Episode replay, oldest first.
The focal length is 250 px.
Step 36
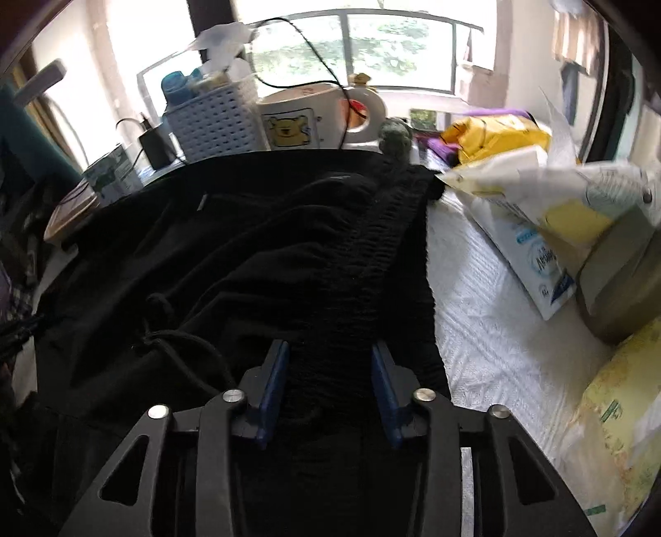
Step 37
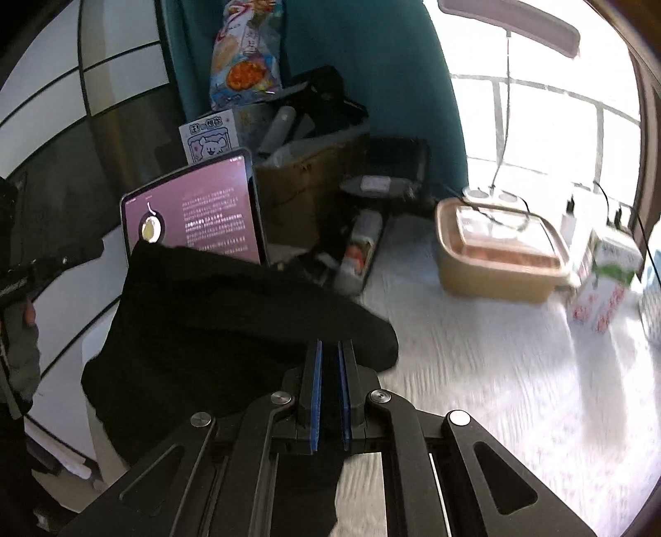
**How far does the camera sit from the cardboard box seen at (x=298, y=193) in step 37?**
About 297 mm

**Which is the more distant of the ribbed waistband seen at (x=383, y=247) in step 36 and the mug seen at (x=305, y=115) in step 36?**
The mug

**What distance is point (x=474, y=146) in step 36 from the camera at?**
About 173 mm

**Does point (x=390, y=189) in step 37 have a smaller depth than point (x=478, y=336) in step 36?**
No

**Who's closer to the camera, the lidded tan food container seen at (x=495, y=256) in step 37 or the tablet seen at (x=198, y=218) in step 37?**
The lidded tan food container

